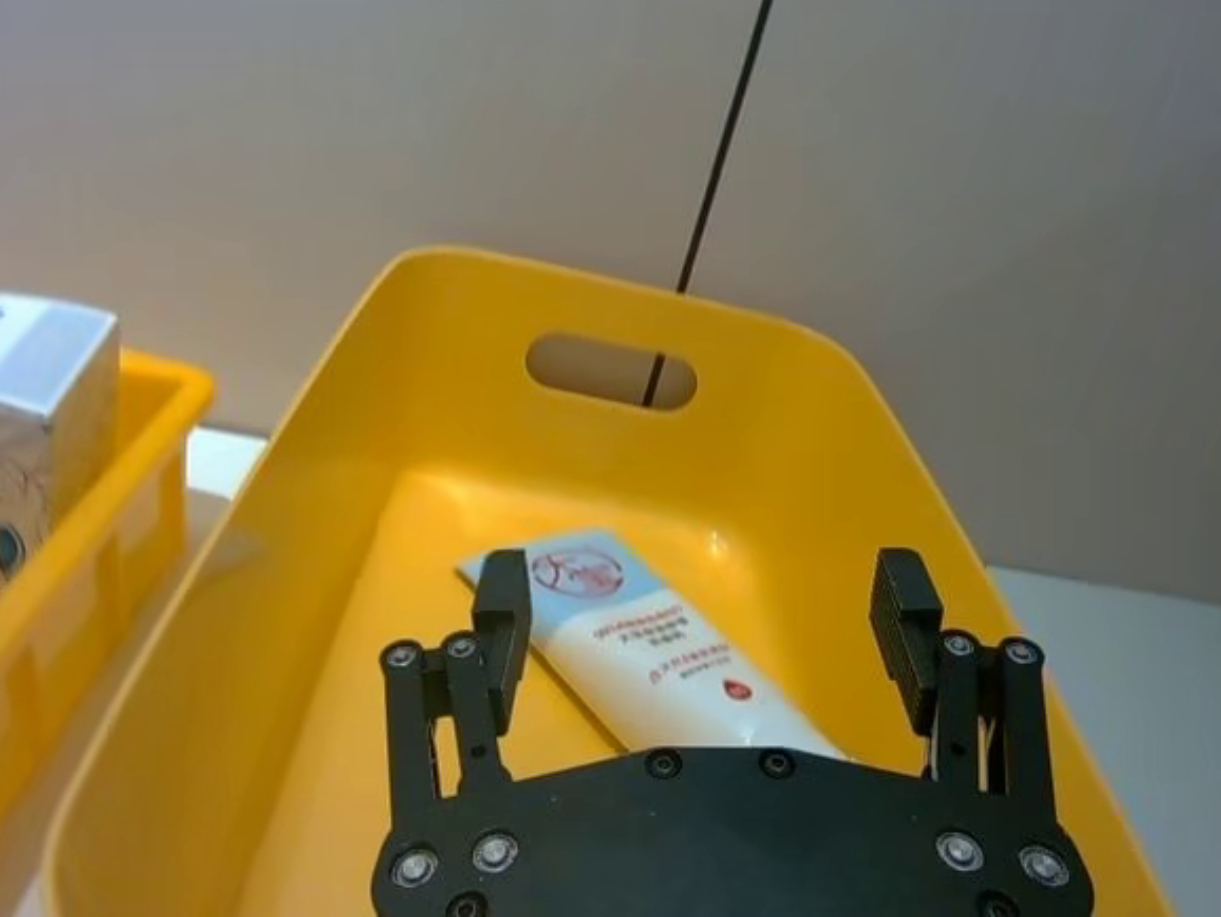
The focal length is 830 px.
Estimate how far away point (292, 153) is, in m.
0.34
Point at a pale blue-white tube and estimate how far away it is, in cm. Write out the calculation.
Location: (649, 653)
Opposite edges: (608, 728), (711, 625)
Size in the image = sqrt((711 - 608)^2 + (728 - 625)^2) = 146 px
True size ≈ 5.5 cm
Depth = focal length * true size / size in the image = 830 * 5.5 / 146 = 31.3 cm
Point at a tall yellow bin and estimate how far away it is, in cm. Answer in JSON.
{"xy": [353, 453], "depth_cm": 30.7}
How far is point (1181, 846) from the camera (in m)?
0.34
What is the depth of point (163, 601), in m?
0.30
